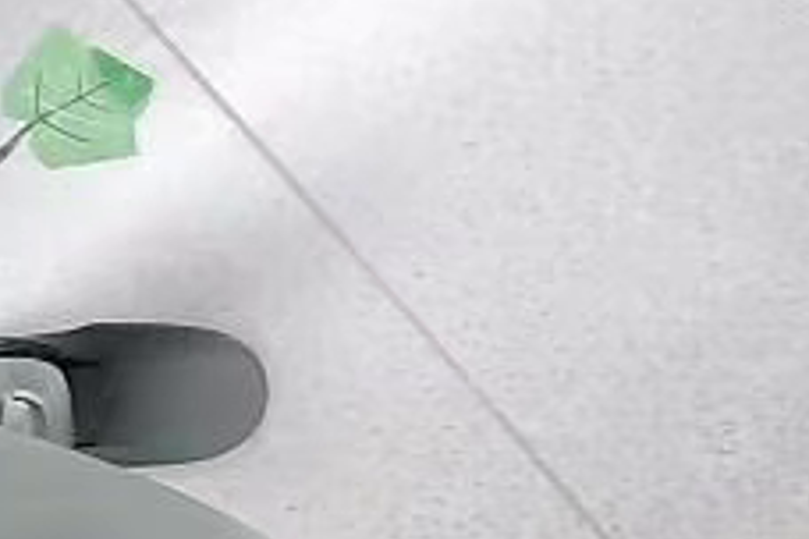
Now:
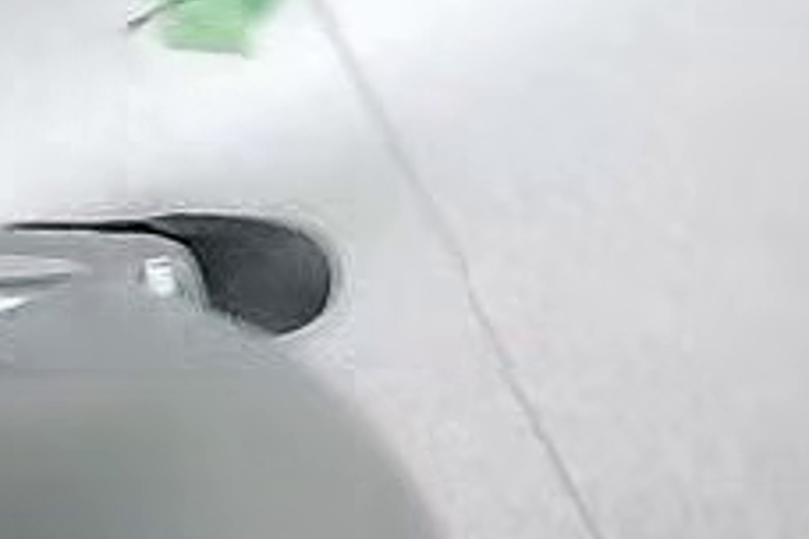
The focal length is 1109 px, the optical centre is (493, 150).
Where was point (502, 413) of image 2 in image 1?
[488, 454]
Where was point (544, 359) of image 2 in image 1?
[521, 386]
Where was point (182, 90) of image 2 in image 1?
[70, 206]
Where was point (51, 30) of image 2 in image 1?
out of view
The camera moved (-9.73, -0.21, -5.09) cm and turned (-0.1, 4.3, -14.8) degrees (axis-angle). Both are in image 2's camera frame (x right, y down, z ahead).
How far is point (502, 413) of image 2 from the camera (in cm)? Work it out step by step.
Same point in image 1: (488, 454)
Lens distortion: small
Without the rotation = (488, 454) rotated by (0.1, -4.3, 14.8) degrees = (328, 432)
Parallax in x = 328 - 502 = -174 px
Pixels from centre = 328 - 493 = -165 px
Depth = (focal length · move right - pixels from centre · move ahead) / parallax = (1109 · (-9.73) - (-165) · (-5.09)) / (-174) = (-10790.57 - 839.85) / (-174) = -11630.42 / (-174) = 66.8 cm
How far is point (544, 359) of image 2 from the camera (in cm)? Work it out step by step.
Same point in image 1: (521, 386)
Lens distortion: small
Without the rotation = (521, 386) rotated by (0.1, -4.3, 14.8) degrees = (377, 373)
Parallax in x = 377 - 544 = -167 px
Pixels from centre = 377 - 493 = -116 px
Depth = (focal length · move right - pixels from centre · move ahead) / parallax = (1109 · (-9.73) - (-116) · (-5.09)) / (-167) = (-10790.57 - 590.44) / (-167) = -11381.01 / (-167) = 68.1 cm
